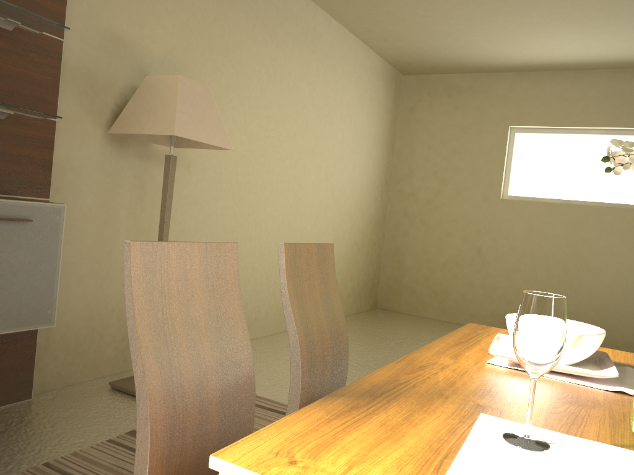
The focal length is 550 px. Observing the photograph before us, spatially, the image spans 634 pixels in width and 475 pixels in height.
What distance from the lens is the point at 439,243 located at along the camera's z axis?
264 inches

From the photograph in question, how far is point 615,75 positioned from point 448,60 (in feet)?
5.73

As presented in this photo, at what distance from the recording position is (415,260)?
22.4 feet

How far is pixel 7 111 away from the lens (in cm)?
249

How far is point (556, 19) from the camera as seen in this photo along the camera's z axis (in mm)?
4688

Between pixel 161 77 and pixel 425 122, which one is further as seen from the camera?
pixel 425 122

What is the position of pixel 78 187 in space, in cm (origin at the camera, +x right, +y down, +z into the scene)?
(-130, -28, 299)

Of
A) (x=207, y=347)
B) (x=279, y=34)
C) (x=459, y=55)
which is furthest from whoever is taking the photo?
(x=459, y=55)

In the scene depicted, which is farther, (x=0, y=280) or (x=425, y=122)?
(x=425, y=122)

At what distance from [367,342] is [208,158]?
226 centimetres

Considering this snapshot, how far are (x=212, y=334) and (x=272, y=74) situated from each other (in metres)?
3.57

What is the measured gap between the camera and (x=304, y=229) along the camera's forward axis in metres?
5.21

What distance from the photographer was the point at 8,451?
227 cm

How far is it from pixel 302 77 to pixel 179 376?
4.11 metres

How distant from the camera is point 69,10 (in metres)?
2.83

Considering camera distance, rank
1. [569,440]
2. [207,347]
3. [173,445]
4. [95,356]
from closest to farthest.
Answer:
[569,440] → [173,445] → [207,347] → [95,356]

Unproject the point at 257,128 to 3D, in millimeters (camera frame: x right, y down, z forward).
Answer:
(-476, -865, 4370)

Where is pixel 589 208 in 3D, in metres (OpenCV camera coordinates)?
(2.93, -0.31, 5.92)

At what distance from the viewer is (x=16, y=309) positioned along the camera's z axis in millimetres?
2354

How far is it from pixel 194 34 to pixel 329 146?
2.09m

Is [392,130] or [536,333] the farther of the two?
[392,130]

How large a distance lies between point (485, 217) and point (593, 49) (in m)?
2.06

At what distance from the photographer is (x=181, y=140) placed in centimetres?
343
